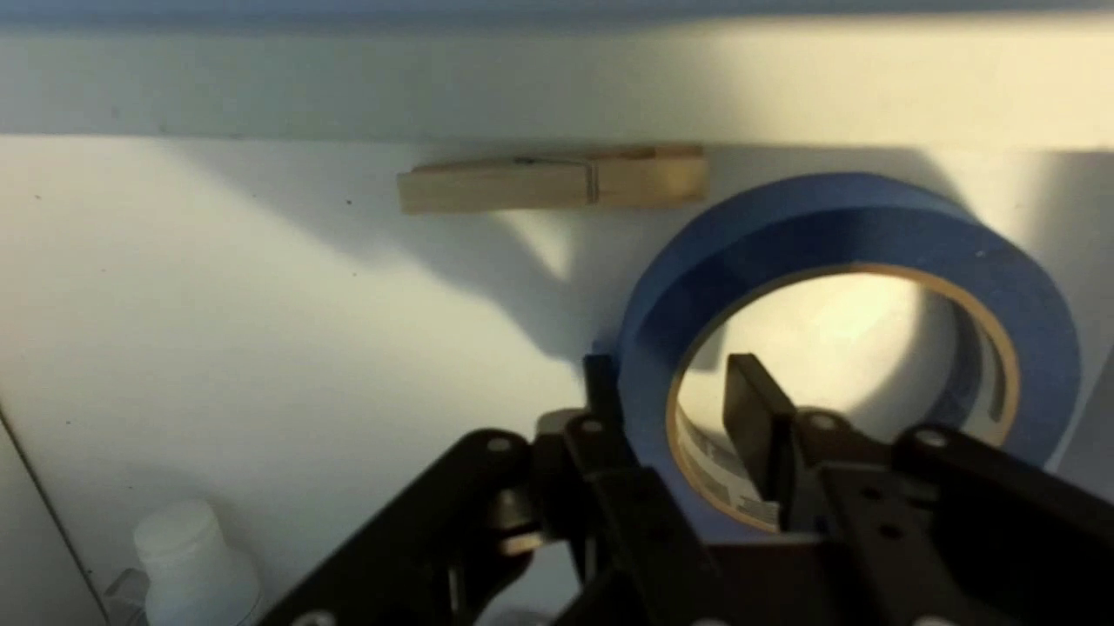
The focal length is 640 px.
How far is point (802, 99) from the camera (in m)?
0.067
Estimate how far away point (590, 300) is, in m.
0.171
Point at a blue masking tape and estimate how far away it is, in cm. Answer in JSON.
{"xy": [835, 227], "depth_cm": 12.8}
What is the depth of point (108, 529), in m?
0.241
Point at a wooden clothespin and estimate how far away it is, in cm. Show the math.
Position in the image: (552, 181)
Edges: (398, 189), (708, 174)
Size in the image = √((708 − 398)² + (189 − 174)²) = 310 px
True size ≈ 7.1 cm
Distance = focal length × true size ÷ size in the image = 640 × 7.1 ÷ 310 = 14.7 cm
